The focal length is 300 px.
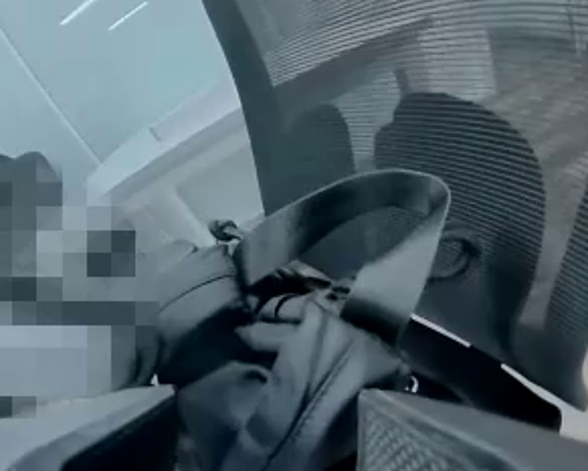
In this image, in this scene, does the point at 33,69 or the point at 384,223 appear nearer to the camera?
the point at 384,223

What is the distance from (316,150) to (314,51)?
0.11m

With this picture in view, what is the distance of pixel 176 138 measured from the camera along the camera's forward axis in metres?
0.56

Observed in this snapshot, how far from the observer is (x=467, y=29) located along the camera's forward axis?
176 mm

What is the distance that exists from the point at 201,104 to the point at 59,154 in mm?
1230

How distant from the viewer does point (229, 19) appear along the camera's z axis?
0.36 m

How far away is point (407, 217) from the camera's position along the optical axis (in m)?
0.29

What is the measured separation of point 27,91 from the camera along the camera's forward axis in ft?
3.59

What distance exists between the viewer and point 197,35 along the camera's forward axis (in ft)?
3.92

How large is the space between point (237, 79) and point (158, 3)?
115.6 cm

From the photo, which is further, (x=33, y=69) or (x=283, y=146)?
(x=33, y=69)

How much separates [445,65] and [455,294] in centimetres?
20.5

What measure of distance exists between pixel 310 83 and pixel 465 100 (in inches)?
6.71

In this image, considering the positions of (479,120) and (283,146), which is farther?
(283,146)

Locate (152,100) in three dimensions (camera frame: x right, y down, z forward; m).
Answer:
(-0.666, -0.660, 1.303)

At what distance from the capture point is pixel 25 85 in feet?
3.53

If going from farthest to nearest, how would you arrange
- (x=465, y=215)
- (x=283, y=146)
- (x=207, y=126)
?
(x=207, y=126) → (x=283, y=146) → (x=465, y=215)

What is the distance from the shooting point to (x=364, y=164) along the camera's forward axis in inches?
11.96

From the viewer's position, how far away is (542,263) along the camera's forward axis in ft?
0.65

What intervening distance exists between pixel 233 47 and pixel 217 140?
18.6cm

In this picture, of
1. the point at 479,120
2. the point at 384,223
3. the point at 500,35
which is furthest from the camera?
the point at 384,223

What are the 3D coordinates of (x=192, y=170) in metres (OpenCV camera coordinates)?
(-0.194, -0.127, 0.564)

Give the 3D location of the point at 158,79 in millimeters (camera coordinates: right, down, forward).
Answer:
(-620, -740, 1261)
